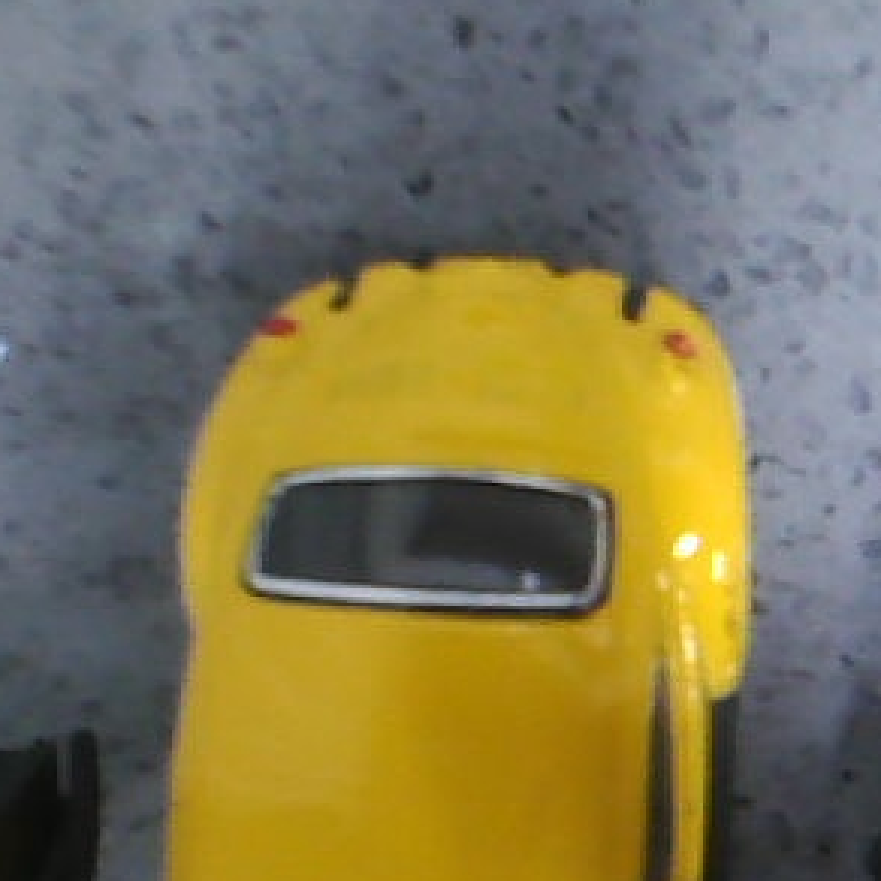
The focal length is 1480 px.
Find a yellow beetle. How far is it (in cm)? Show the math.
Position in the image: (463, 532)
Endpoints: (177, 764), (711, 788)
Span in the image = √((711 − 177)² + (788 − 764)²) = 535 px
Physical span ≈ 4.0 cm
Distance = focal length × physical span / span in the image = 1480 × 4.0 / 535 = 11.1 cm
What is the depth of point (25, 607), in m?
0.149
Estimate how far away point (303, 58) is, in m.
0.138
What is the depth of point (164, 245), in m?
0.142
